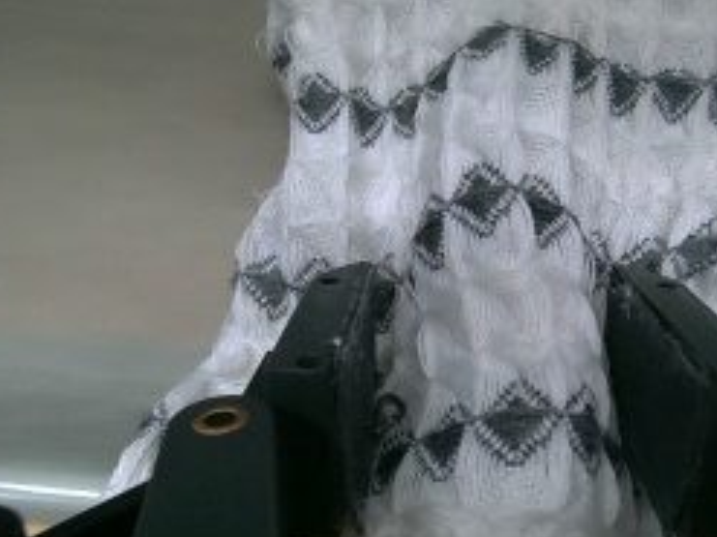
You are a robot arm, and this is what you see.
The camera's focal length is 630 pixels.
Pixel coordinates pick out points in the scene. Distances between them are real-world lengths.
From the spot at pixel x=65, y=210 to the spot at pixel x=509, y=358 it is 10.8 centimeters.
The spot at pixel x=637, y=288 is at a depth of 8.2 centimeters.
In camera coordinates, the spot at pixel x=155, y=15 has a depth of 18.2 centimeters.
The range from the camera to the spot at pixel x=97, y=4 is 18.8 centimeters.
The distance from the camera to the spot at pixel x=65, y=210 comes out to 14.6 centimeters.
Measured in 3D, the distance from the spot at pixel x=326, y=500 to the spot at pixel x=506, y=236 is 4.3 centimeters.
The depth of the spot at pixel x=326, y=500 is 7.3 centimeters.
